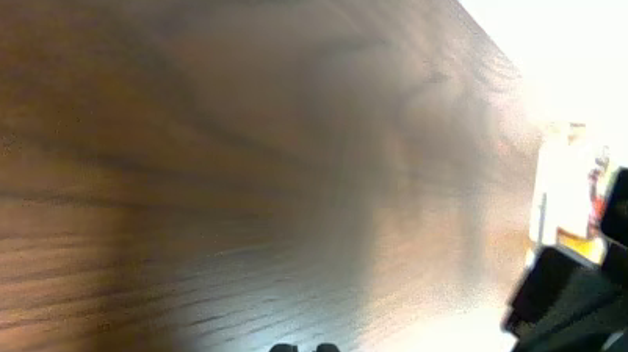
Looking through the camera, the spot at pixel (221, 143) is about 7.4 inches away.
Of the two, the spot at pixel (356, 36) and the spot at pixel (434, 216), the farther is the spot at pixel (434, 216).
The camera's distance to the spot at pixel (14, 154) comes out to 4.9 inches.
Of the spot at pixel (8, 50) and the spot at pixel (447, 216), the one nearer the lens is the spot at pixel (8, 50).
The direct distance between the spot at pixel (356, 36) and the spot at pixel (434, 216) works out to 7.6 inches.
